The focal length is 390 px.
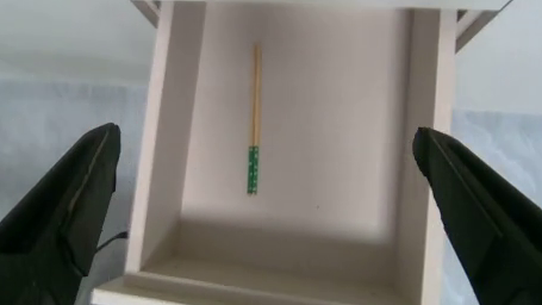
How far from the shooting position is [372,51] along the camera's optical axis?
0.617 metres

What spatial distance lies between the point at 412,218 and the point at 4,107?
1.117 m

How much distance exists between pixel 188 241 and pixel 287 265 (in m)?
0.153

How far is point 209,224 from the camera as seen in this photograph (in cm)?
59.5

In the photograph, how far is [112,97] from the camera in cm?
103.8

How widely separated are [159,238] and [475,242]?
467mm

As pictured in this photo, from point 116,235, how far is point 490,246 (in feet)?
3.397

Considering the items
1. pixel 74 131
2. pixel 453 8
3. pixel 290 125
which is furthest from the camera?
pixel 74 131

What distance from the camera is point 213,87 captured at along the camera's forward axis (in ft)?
2.028

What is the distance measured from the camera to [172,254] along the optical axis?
572 millimetres

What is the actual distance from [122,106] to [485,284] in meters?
1.052

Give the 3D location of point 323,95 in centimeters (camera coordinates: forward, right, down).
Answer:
(61.2, 7.9, -8.8)

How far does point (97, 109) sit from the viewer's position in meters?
1.039

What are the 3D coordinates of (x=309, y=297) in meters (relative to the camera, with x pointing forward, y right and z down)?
(0.448, 0.042, 0.163)

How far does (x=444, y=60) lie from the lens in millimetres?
482

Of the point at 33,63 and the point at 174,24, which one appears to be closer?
the point at 174,24

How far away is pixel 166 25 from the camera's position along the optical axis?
1.588 ft

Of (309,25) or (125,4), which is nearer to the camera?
(125,4)

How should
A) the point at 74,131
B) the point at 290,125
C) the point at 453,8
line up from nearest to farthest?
the point at 453,8, the point at 290,125, the point at 74,131

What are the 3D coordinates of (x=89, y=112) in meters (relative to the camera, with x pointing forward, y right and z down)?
(1.041, -0.500, -0.110)

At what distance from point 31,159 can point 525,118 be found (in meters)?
1.268

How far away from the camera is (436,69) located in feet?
1.575
